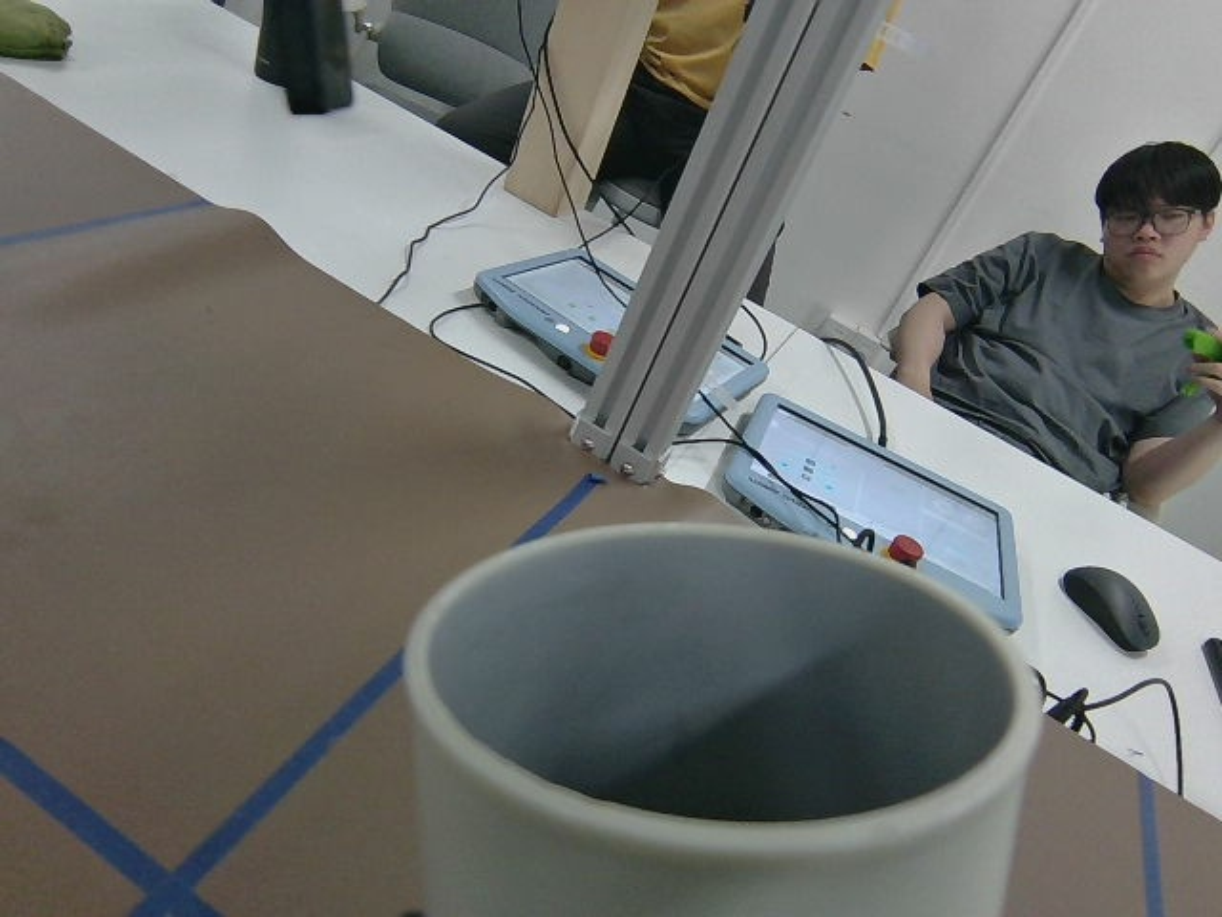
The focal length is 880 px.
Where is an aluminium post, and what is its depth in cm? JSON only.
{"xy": [728, 230], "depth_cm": 51.6}
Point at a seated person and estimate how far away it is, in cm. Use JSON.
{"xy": [1091, 344], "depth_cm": 162.5}
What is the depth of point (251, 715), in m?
0.378
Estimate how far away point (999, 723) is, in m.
0.113
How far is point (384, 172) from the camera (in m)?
1.167
